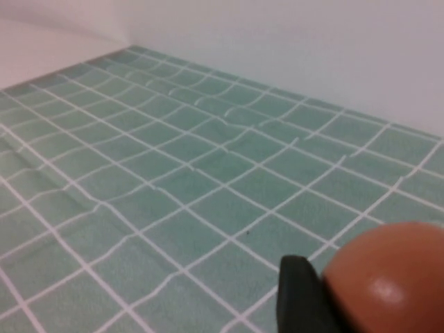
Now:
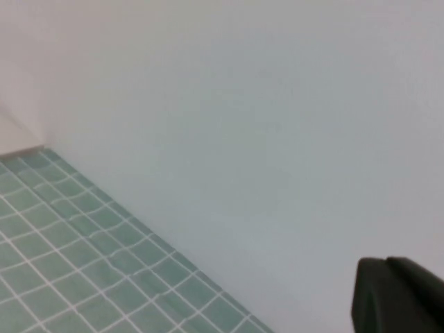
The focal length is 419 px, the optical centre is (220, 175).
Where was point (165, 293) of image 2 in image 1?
[307, 137]
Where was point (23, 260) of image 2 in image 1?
[120, 133]
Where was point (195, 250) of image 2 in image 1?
[337, 82]
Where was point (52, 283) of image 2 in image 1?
[157, 147]
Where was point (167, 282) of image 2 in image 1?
[306, 127]
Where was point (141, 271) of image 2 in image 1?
[268, 122]
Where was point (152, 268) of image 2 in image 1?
[282, 119]
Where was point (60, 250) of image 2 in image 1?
[162, 119]
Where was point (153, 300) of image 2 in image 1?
[292, 145]
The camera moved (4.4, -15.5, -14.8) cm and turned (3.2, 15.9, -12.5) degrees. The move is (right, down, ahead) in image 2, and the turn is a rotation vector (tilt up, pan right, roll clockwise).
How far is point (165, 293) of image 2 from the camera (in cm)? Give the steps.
In image 1: (307, 137)
Lens distortion: small
With the camera's turn undone = (307, 137) rotated by (-3.2, -15.9, 12.5) degrees = (194, 168)
Disparity in y = 168 − 293 = -125 px
Pixels from centre = 168 − 175 = -7 px
Depth = (focal length × move down − pixels from centre × move ahead) / disparity = (419 × (-15.5) − (-7) × (-14.8)) / (-125) = (-6494.5 − 103.6) / (-125) = -6598.1 / (-125) = 52.8 cm
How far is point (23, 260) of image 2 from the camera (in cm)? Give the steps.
In image 1: (120, 133)
Lens distortion: small
With the camera's turn undone = (120, 133) rotated by (-3.2, -15.9, 12.5) degrees = (-3, 117)
Disparity in y = 117 − 260 = -143 px
Pixels from centre = 117 − 175 = -58 px
Depth = (focal length × move down − pixels from centre × move ahead) / disparity = (419 × (-15.5) − (-58) × (-14.8)) / (-143) = (-6494.5 − 858.4) / (-143) = -7352.9 / (-143) = 51.4 cm
